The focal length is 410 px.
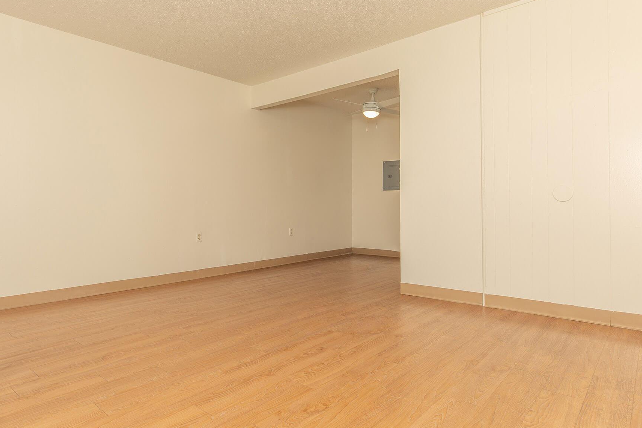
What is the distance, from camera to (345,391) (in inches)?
81.5

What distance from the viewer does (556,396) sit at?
2.12 metres

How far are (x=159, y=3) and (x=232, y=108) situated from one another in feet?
7.81

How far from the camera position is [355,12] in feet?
12.6

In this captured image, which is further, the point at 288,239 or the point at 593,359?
the point at 288,239

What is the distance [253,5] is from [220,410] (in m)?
3.26

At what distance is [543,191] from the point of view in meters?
3.75

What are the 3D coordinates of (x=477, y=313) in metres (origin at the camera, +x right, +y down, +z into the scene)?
(1.32, 0.85, 3.77)

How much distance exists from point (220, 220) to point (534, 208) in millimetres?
3725

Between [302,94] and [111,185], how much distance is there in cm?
267

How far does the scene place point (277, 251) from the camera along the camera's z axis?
259 inches

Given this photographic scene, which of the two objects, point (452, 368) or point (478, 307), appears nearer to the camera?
point (452, 368)

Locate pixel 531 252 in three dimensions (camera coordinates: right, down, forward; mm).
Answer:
(1781, 325, 3807)

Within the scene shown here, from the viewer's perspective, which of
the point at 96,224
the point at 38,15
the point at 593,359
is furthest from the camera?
the point at 96,224

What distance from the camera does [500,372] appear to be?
2.40 meters

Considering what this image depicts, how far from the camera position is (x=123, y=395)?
6.33ft

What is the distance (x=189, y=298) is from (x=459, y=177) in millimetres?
2943

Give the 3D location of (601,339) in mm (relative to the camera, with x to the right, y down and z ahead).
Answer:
(1900, 853, 3112)

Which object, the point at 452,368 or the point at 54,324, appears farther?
the point at 54,324

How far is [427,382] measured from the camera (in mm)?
2214

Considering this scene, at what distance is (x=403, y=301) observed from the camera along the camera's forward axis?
13.6 feet

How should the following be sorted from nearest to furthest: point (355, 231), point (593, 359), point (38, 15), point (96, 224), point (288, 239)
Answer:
1. point (593, 359)
2. point (38, 15)
3. point (96, 224)
4. point (288, 239)
5. point (355, 231)

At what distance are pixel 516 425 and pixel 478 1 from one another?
3404 mm
